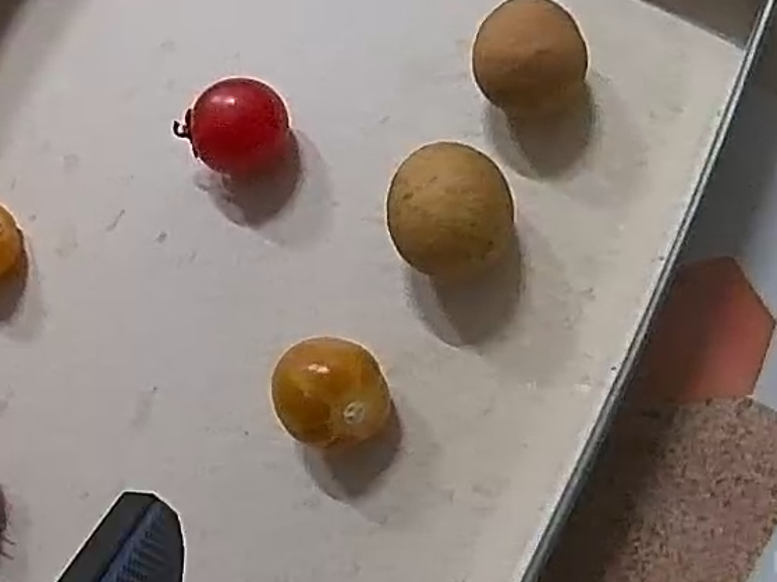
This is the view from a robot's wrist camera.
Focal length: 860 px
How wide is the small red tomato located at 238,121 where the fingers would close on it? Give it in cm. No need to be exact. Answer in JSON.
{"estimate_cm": 2}
